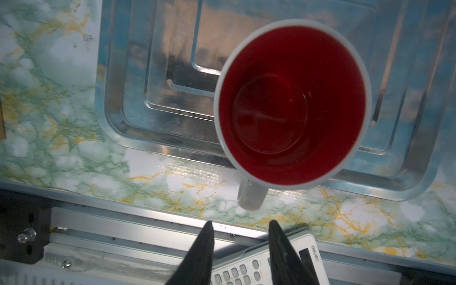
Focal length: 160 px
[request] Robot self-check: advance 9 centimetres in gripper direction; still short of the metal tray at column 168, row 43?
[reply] yes
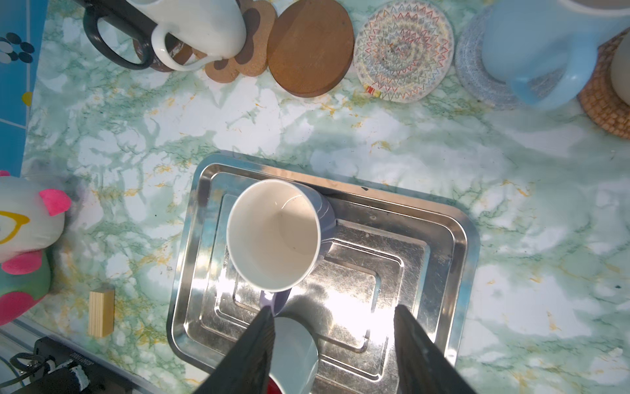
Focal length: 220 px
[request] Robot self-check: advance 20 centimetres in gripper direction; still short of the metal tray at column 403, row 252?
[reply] no
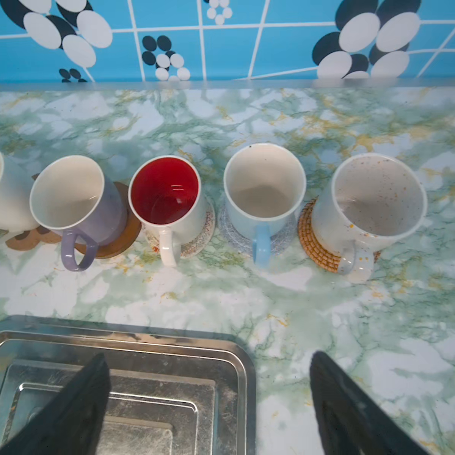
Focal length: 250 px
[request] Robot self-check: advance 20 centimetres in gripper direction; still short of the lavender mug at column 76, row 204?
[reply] yes
